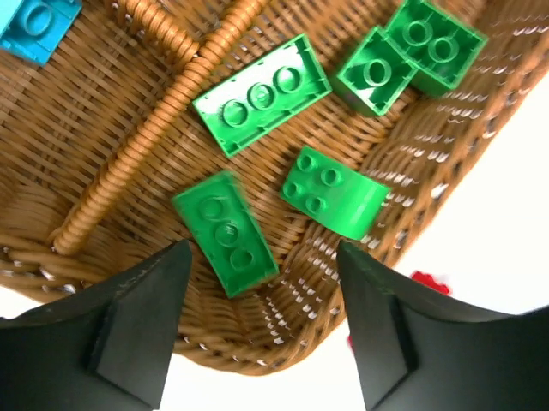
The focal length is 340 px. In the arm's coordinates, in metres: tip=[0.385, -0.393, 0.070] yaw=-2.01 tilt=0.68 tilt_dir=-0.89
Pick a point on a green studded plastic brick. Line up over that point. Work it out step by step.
Green studded plastic brick: pixel (286, 80)
Spot straight below the gripper: (243, 224)
Gap right in the image ≈ 0.025 m
Gap up in the image ≈ 0.073 m
Image right, in the arm's axes = (cos(yaw), sin(yaw)) = (cos(-2.01), sin(-2.01)) = (-0.425, -0.905)
Image up, in the arm's axes = (-sin(yaw), cos(yaw)) = (0.905, -0.425)
Move = gap right × image right + gap up × image up = 0.025 × (-0.425, -0.905) + 0.073 × (0.905, -0.425) = (0.055, -0.054) m
Target = tip + move = (0.385, -0.393) + (0.055, -0.054) = (0.440, -0.447) m
Distance to move = √(0.055² + (-0.054)²) = 0.077 m
Lined up to begin with (within 0.02 m)? 0.077 ≥ 0.02, so no
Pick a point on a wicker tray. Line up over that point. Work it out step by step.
Wicker tray: pixel (101, 141)
Spot straight below the gripper: (243, 224)
Gap right in the image ≈ -0.066 m
Gap up in the image ≈ 0.045 m
Image right, in the arm's axes = (cos(yaw), sin(yaw)) = (cos(-2.01), sin(-2.01)) = (-0.425, -0.905)
Image up, in the arm's axes = (-sin(yaw), cos(yaw)) = (0.905, -0.425)
Move = gap right × image right + gap up × image up = -0.066 × (-0.425, -0.905) + 0.045 × (0.905, -0.425) = (0.069, 0.041) m
Target = tip + move = (0.385, -0.393) + (0.069, 0.041) = (0.454, -0.352) m
Distance to move = √(0.069² + 0.041²) = 0.080 m
Lined up to begin with (within 0.02 m)? 0.080 ≥ 0.02, so no
